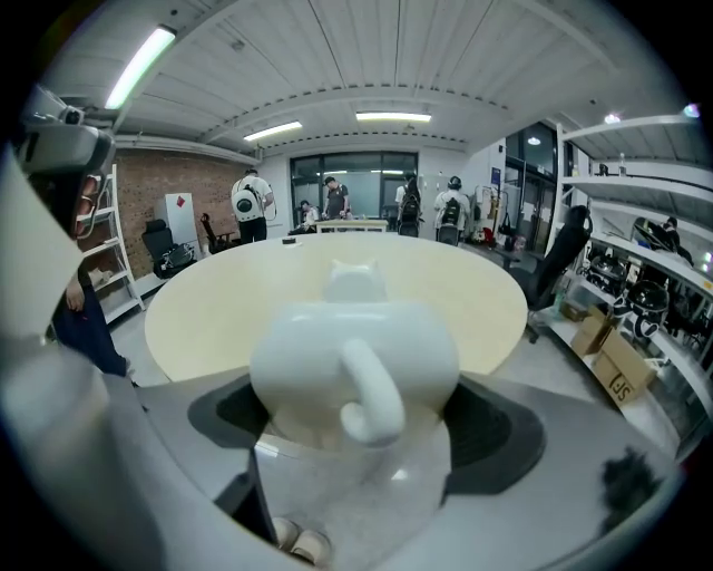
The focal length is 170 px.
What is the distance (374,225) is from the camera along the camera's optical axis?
7.123ft

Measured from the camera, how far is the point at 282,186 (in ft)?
12.637

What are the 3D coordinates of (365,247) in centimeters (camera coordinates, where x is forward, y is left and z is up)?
(59.0, -2.7, 14.1)

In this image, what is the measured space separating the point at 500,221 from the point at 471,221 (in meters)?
0.835

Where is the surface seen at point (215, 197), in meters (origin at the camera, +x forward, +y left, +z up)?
(2.766, 3.125, 1.937)

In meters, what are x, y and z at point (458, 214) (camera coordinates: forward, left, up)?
(2.332, -1.598, 1.145)

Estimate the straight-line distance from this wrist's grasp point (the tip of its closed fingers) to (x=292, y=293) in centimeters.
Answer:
20.7

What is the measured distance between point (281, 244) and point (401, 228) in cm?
226.3

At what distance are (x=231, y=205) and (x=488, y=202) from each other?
20.593 ft

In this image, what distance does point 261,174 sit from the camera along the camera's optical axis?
368.4cm

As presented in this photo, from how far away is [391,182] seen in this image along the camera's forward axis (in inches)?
151.05

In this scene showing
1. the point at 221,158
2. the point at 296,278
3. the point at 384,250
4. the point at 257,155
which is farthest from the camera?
the point at 257,155

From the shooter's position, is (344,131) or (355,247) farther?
(344,131)

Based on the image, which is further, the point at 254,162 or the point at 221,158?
the point at 254,162

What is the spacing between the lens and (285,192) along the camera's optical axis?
3.920 meters

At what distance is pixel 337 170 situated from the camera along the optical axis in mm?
3828

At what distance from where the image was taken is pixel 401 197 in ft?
7.987

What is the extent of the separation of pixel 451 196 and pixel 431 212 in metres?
1.336

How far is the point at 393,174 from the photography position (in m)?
3.745

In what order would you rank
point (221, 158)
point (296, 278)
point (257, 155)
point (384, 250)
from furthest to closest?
point (257, 155) → point (221, 158) → point (384, 250) → point (296, 278)

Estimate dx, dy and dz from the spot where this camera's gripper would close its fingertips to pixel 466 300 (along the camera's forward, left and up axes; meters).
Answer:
(0.140, -0.183, 0.030)

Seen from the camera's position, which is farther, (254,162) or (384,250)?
(254,162)

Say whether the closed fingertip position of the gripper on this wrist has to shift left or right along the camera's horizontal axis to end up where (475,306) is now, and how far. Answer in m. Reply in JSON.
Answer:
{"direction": "right", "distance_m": 0.188}

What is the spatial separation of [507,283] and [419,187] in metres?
4.028

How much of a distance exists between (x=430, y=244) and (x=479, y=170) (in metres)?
4.777

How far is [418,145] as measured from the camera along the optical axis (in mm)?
3247
